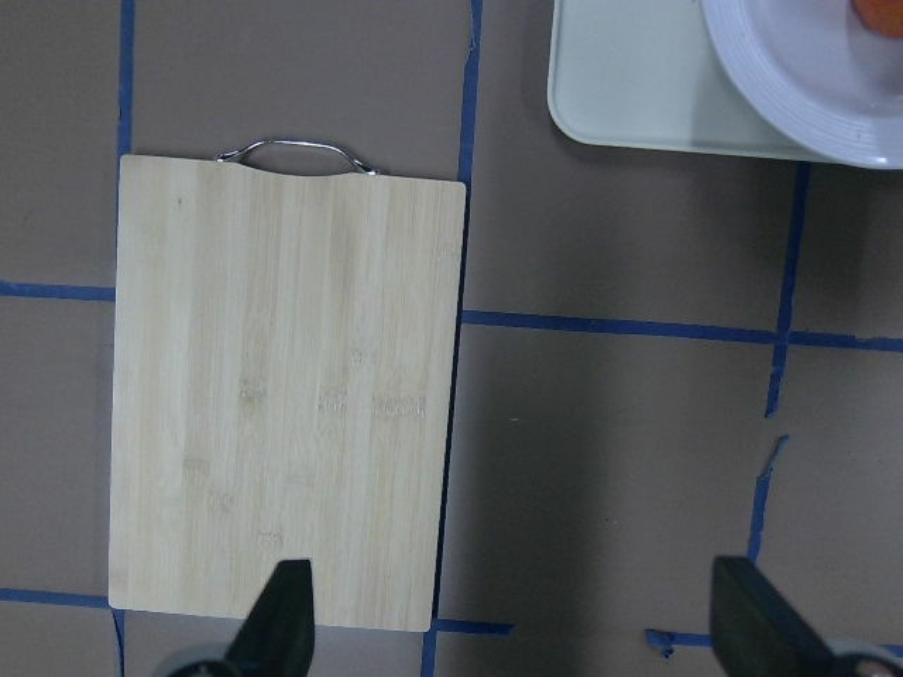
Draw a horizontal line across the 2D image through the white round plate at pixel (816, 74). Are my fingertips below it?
Yes.

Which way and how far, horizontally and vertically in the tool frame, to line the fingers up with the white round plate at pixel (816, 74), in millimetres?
235 millimetres to the right, 208 millimetres up.

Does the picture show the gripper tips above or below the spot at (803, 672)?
Above.

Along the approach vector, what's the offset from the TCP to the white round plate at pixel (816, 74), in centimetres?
Approximately 32.0 centimetres.

